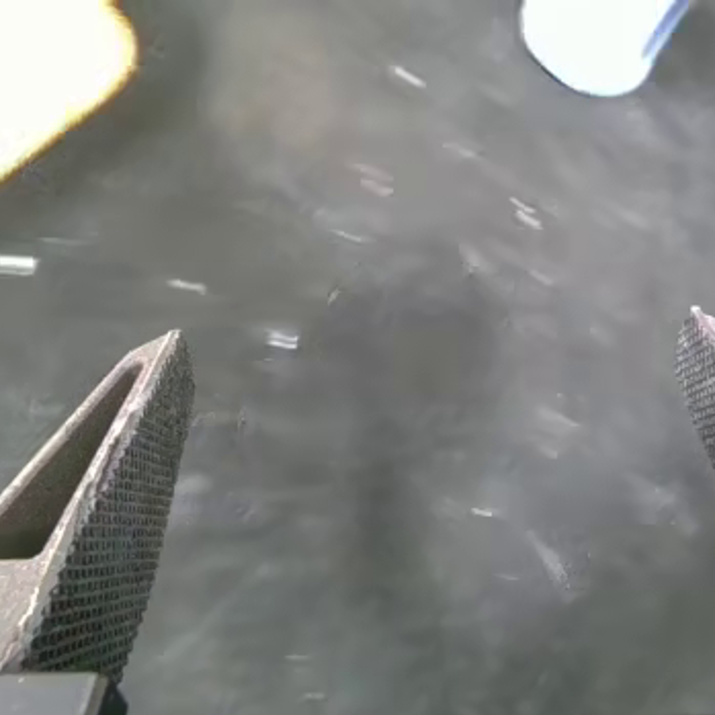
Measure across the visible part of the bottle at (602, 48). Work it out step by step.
Actual size: about 5.3 cm
Edges: (525, 48), (662, 48)
Apparent size = 662 - 525 = 137 px
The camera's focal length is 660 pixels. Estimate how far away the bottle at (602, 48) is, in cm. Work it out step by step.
Distance = focal length * actual size / apparent size = 660 * 5.3 / 137 = 25.5 cm
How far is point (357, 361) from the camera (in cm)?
22.1
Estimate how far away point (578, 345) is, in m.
0.233
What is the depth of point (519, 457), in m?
0.218
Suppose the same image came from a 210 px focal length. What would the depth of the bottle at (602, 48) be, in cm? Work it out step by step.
Distance = focal length * actual size / apparent size = 210 * 5.3 / 137 = 8.1 cm
